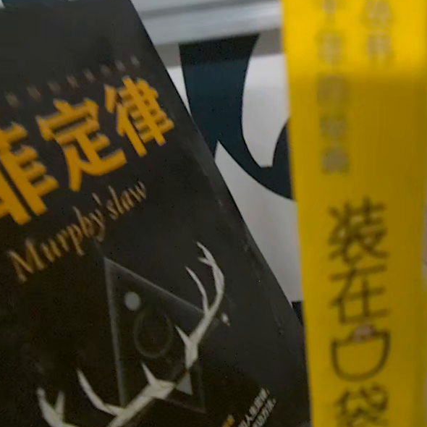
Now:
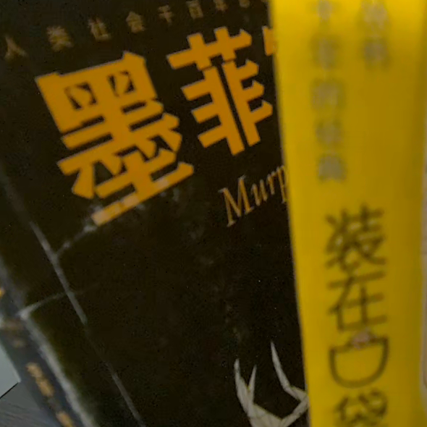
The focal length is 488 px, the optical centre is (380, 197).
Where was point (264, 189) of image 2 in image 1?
[56, 247]
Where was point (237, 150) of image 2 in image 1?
[22, 220]
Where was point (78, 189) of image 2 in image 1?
out of view
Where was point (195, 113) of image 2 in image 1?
out of view
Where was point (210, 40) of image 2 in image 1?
out of view
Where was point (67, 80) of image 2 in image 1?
out of view
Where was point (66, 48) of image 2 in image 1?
out of view
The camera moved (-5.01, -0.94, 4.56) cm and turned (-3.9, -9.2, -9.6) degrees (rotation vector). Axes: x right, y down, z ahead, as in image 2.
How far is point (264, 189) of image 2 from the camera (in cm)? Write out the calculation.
Match in image 1: (56, 247)
Lens distortion: small
Without the rotation = (56, 247) rotated by (3.9, 9.2, 9.6) degrees = (158, 167)
Shift in x = 158 - 264 = -106 px
Pixels from centre = 158 - 380 = -222 px
Depth = (focal length · move right - pixels from centre · move ahead) / shift = (488 · (-5.01) - (-222) · 4.56) / (-106) = (-2444.88 - (-1012.32)) / (-106) = -1432.56 / (-106) = 13.5 cm
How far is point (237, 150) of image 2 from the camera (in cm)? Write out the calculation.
Match in image 1: (22, 220)
Lens distortion: small
Without the rotation = (22, 220) rotated by (3.9, 9.2, 9.6) degrees = (133, 138)
Shift in x = 133 - 237 = -104 px
Pixels from centre = 133 - 380 = -247 px
Depth = (focal length · move right - pixels from centre · move ahead) / shift = (488 · (-5.01) - (-247) · 4.56) / (-104) = (-2444.88 - (-1126.32)) / (-104) = -1318.56 / (-104) = 12.7 cm
